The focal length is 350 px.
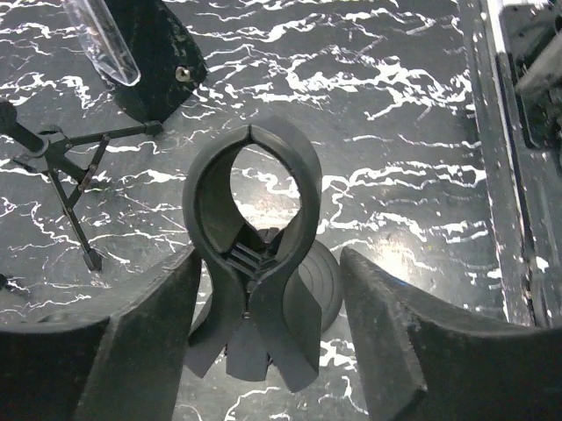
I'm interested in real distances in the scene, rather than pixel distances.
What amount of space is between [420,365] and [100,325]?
6.5 centimetres

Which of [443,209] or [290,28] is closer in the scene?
[443,209]

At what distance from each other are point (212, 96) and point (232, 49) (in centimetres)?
7.5

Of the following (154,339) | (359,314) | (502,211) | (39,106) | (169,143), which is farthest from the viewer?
(39,106)

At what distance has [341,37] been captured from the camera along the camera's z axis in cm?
43.5

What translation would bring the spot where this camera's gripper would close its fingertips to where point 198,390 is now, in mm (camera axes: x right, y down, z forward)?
(-69, 147, 168)

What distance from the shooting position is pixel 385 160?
37.7 centimetres

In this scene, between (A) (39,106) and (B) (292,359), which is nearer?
(B) (292,359)

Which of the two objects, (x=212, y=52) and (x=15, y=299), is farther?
(x=212, y=52)

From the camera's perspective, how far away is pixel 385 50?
42.4 cm

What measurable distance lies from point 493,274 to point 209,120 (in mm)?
346

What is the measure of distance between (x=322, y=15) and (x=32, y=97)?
395 mm

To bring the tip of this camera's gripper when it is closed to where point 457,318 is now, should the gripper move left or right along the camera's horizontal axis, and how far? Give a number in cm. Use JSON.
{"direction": "right", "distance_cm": 4.1}

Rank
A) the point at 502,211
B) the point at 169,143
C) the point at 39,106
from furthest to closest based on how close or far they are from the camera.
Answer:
the point at 39,106 → the point at 169,143 → the point at 502,211

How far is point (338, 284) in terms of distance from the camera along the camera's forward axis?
1.108 feet

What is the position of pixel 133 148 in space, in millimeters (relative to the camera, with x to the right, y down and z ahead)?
(-167, -77, 406)

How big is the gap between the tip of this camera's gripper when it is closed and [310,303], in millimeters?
29

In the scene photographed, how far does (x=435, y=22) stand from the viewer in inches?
17.03

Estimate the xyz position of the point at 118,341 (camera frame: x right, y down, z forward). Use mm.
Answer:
(-33, 27, 72)

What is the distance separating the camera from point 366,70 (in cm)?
41.7

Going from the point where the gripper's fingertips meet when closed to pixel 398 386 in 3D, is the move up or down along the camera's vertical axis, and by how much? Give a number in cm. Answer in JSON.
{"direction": "down", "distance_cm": 2.4}

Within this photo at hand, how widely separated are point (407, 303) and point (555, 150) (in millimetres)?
402

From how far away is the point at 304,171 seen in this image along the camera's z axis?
0.099 metres

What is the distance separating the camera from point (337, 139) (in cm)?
38.9

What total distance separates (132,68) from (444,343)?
1.235 ft

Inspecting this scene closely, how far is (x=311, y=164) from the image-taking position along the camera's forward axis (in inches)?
4.17

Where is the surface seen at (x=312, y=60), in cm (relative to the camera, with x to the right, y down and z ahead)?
(4.7, -19.1, 42.7)
